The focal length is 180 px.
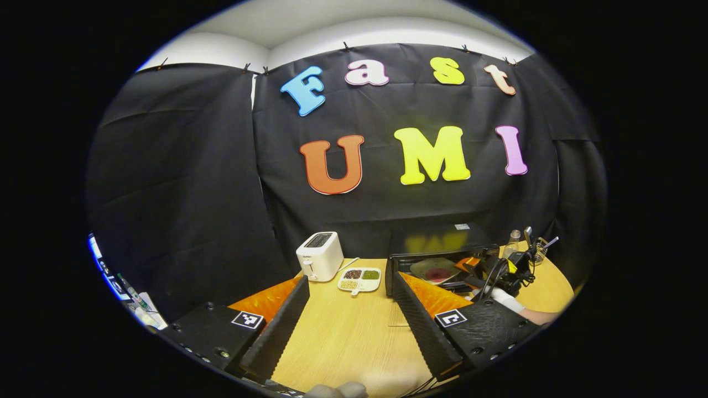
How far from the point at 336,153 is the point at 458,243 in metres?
0.66

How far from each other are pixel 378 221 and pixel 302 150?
0.53 meters

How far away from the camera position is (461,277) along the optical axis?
436 mm

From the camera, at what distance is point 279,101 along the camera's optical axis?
2.454ft

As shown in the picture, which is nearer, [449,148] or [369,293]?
[369,293]

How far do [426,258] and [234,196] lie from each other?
781 mm

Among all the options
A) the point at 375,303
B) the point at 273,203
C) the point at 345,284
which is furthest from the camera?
the point at 273,203

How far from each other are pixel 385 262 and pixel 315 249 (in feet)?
1.04

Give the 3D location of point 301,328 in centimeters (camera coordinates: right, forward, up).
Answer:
(-14.8, 37.4, -41.5)

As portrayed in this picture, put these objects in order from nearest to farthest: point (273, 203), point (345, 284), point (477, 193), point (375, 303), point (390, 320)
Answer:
point (390, 320) < point (375, 303) < point (345, 284) < point (477, 193) < point (273, 203)

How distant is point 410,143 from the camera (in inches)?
28.51

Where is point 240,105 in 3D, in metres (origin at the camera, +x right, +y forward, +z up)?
(-0.570, 0.637, 0.565)

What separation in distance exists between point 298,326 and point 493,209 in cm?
96.8

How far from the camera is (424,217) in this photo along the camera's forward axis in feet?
2.44

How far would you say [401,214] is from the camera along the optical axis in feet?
2.52

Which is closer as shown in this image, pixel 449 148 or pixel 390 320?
pixel 390 320

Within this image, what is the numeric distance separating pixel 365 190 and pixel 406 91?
59.9 centimetres

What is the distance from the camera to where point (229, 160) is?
0.63 metres

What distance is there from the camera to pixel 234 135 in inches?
25.03

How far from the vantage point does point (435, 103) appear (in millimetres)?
654

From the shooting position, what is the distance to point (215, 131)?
550mm

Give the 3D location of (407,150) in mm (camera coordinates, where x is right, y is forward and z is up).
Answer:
(250, 732, 267)

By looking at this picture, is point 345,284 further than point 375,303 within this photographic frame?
Yes
